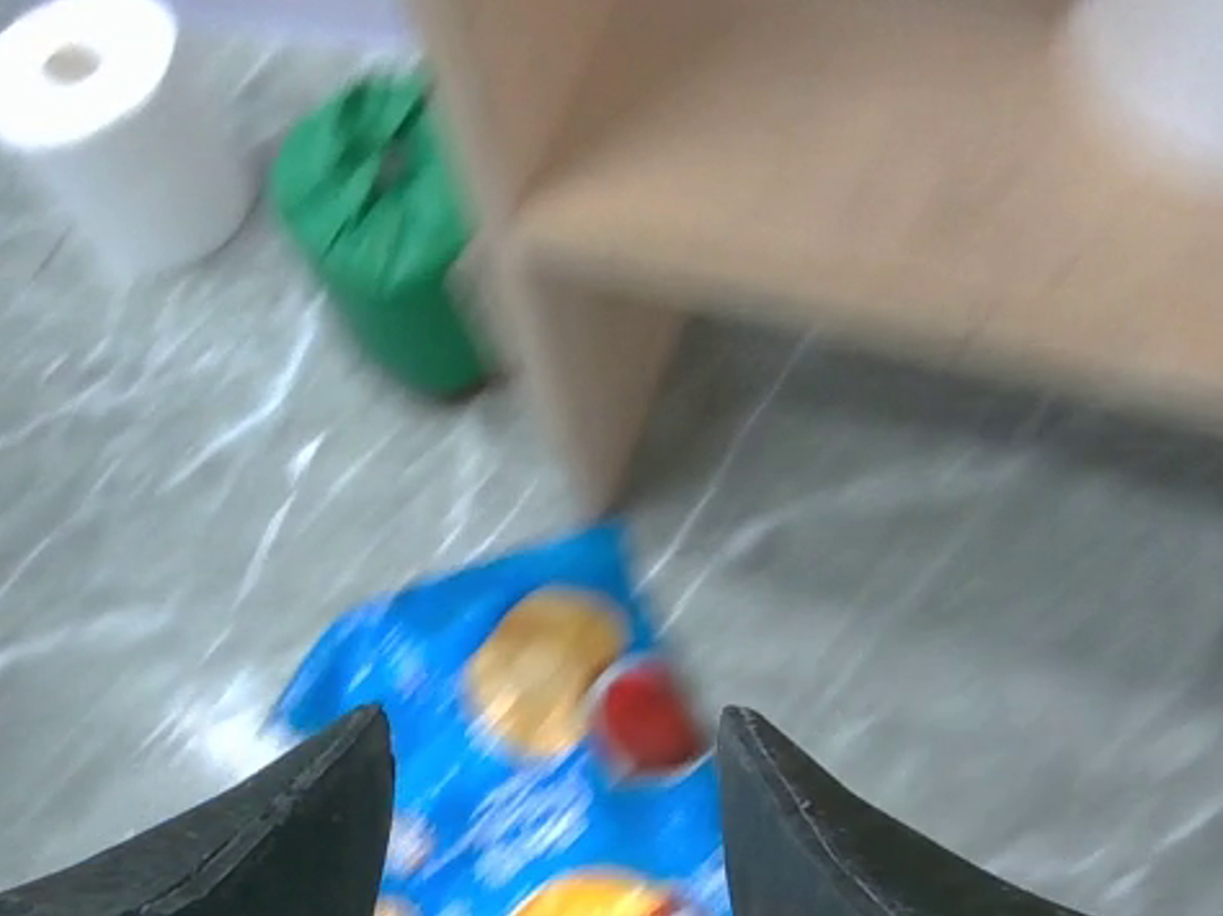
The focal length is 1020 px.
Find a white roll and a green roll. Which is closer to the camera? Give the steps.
White roll: pixel (83, 94), depth ≈ 51.2 cm
Green roll: pixel (365, 192), depth ≈ 43.4 cm
Compare the depths: 43.4 < 51.2
Answer: green roll
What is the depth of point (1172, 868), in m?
0.402
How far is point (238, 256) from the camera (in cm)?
59.2
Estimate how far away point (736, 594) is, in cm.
47.1
